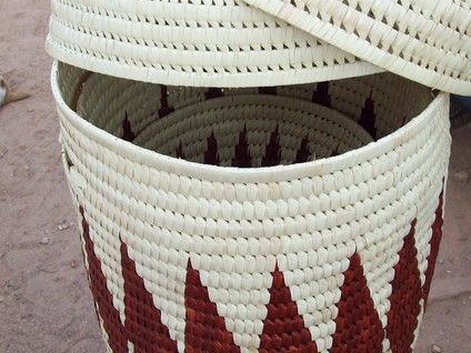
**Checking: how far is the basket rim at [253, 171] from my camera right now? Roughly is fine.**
The camera is 111 cm from the basket rim at [253, 171].

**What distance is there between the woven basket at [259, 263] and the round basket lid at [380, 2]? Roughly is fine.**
I'd say 30 cm.

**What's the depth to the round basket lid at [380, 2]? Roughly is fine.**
112 cm, roughly.

